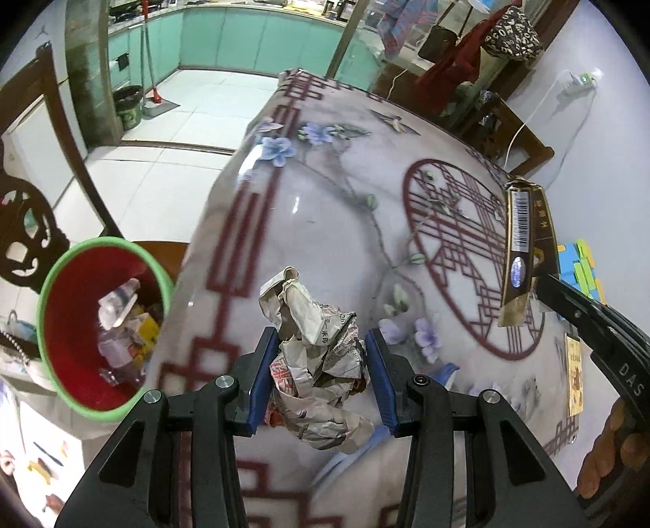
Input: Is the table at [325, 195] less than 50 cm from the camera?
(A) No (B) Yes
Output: (B)
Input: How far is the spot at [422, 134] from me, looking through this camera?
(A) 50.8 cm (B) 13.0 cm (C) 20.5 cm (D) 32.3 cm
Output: (A)
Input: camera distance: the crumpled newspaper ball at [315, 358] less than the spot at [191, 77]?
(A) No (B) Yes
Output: (B)
